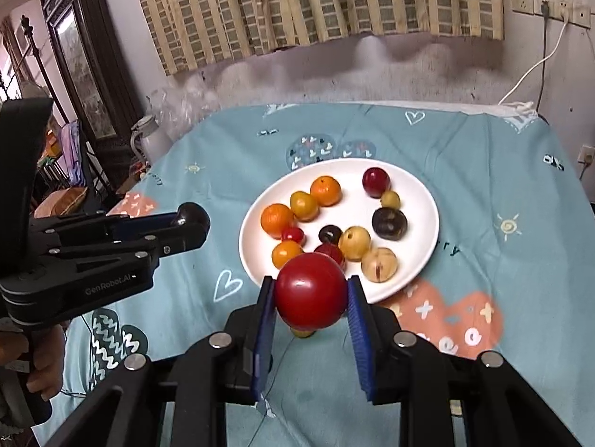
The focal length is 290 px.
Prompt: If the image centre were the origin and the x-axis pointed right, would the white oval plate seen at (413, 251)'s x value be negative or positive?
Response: positive

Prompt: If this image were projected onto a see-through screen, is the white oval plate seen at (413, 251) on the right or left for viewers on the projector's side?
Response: right

